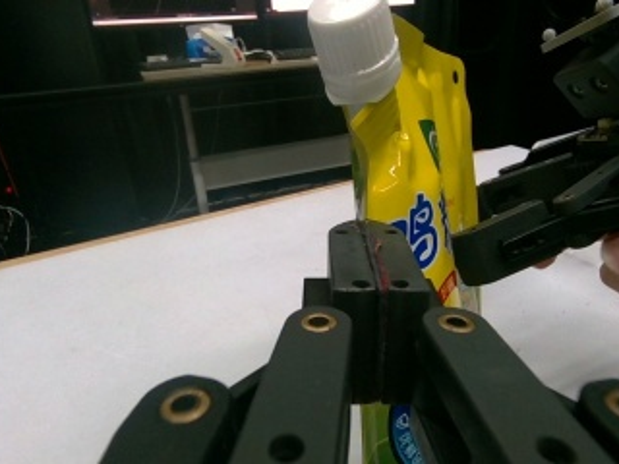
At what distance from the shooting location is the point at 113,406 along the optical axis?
27.2cm

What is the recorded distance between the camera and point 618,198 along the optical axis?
156mm

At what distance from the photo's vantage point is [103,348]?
0.322 m

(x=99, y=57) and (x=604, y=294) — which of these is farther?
(x=99, y=57)

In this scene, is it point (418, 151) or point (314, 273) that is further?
point (314, 273)

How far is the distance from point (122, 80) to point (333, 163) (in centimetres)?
92.7

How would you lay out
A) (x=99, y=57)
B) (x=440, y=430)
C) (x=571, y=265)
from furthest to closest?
(x=99, y=57), (x=571, y=265), (x=440, y=430)

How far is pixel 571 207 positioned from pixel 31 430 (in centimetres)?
31.8

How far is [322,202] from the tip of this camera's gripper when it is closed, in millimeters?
434

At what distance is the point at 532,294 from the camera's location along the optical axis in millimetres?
344

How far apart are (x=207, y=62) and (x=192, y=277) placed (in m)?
1.105

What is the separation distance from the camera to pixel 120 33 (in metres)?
1.385

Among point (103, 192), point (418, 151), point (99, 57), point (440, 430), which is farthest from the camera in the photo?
point (103, 192)

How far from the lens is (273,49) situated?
152.3 cm

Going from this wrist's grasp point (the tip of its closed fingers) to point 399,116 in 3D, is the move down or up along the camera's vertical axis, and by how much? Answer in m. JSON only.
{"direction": "up", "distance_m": 0.042}

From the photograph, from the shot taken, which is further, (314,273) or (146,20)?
(146,20)

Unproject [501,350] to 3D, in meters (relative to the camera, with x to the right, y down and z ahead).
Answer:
(0.029, 0.018, 0.061)

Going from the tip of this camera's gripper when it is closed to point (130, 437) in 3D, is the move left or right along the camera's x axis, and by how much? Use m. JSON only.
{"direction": "left", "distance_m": 0.034}

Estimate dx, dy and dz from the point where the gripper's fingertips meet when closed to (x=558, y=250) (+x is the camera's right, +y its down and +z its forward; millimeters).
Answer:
(87, 0, 52)

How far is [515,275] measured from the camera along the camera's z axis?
1.211ft

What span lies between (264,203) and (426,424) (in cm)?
49.8

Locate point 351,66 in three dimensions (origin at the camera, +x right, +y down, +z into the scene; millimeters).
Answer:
(11, -42, 107)

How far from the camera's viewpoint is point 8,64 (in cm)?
142.0

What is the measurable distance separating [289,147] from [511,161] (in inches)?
51.67

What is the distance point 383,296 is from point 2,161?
202.7 centimetres

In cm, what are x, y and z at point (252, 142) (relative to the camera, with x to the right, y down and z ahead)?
(-24.3, -38.4, 180.4)

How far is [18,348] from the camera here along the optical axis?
329 mm
